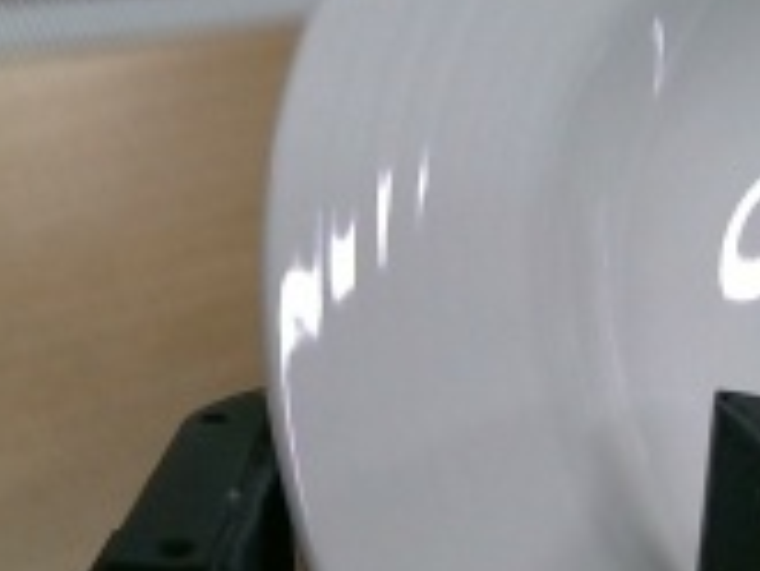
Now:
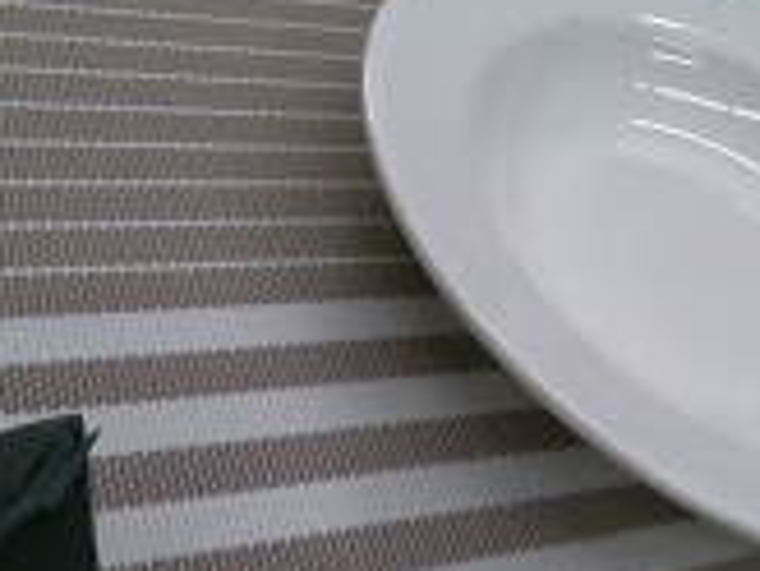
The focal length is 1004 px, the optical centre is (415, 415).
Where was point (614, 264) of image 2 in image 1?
out of view
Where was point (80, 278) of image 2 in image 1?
out of view
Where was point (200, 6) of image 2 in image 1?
out of view
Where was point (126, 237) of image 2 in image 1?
out of view
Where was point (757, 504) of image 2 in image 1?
out of view
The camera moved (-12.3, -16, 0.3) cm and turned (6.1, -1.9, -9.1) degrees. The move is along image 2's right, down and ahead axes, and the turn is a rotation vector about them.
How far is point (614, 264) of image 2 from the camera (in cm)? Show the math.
In image 1: out of view, so can't triangulate
Depth by eye ≈ 26.4 cm
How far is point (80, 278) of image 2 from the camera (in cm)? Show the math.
In image 1: out of view, so can't triangulate
Depth by eye ≈ 20.7 cm
